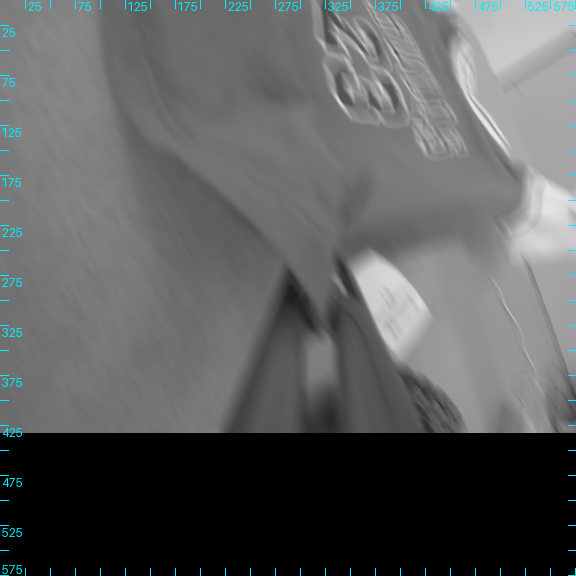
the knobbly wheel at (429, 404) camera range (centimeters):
45
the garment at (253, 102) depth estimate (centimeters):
16
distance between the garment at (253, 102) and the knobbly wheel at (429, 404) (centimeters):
52
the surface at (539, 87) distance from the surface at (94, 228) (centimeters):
162
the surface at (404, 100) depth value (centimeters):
23
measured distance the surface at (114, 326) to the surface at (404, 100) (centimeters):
25
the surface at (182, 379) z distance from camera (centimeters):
15
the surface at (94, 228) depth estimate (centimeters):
13
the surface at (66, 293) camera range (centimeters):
13
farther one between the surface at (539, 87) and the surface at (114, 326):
surface at (539, 87)
